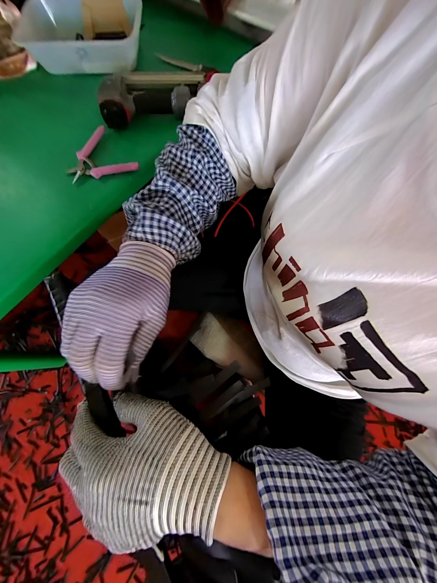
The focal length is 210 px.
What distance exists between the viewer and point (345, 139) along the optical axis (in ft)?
0.561

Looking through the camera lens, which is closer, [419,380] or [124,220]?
[419,380]

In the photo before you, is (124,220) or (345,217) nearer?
(345,217)

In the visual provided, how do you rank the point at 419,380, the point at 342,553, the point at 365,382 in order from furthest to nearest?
the point at 365,382 > the point at 419,380 > the point at 342,553

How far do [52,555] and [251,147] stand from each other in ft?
3.694

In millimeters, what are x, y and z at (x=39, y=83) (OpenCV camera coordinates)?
(-448, -520, 527)

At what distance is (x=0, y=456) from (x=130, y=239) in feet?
3.164

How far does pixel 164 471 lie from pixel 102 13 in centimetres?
93.9

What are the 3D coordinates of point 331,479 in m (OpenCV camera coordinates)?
(0.092, 0.153, 0.172)

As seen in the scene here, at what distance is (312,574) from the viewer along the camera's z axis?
120 millimetres

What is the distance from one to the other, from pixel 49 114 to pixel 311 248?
682mm

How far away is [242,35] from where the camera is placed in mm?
563

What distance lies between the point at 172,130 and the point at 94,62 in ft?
0.849

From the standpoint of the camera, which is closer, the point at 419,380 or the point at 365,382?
the point at 419,380

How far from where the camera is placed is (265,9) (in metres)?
0.484

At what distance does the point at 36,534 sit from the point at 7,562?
88 mm

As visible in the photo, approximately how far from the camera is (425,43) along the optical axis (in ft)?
0.414

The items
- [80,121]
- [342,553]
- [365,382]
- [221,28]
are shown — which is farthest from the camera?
[221,28]

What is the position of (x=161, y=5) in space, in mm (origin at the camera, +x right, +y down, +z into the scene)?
(-176, -883, 652)

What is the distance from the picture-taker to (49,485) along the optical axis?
2.168 ft

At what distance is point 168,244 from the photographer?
0.744ft

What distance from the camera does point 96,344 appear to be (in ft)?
0.560

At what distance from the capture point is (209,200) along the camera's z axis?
0.268 metres
